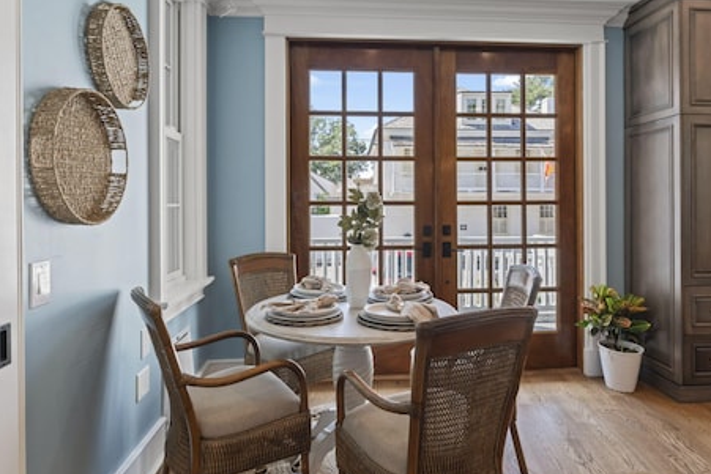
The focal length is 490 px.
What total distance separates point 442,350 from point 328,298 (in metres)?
0.86

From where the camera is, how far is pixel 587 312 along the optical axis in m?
3.25

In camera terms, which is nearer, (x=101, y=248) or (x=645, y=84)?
(x=101, y=248)

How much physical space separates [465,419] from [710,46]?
9.30 feet

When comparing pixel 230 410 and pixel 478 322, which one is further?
pixel 230 410

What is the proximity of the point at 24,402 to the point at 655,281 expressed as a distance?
333cm

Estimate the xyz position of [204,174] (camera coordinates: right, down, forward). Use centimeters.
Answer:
(-94, -40, 307)

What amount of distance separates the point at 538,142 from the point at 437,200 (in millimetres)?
847

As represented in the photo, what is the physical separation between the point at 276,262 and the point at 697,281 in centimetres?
252

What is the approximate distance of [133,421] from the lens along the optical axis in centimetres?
214

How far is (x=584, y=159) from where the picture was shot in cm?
331

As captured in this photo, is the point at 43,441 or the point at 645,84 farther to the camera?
the point at 645,84

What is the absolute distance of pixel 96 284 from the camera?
5.85 ft

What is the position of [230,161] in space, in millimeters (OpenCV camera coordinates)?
(-812, -500, 3215)

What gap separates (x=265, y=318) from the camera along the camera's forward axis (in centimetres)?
209

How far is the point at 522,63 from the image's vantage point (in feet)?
11.0

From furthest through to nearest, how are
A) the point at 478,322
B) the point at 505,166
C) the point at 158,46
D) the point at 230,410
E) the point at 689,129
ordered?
1. the point at 505,166
2. the point at 689,129
3. the point at 158,46
4. the point at 230,410
5. the point at 478,322

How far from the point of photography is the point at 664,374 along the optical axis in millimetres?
3111

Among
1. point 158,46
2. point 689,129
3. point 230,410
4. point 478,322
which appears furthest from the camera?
point 689,129

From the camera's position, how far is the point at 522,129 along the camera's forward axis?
3.38 meters

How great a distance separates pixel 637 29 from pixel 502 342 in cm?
289

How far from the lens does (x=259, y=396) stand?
1.91 metres

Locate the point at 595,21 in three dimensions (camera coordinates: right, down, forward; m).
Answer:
(1.63, -1.47, 3.20)
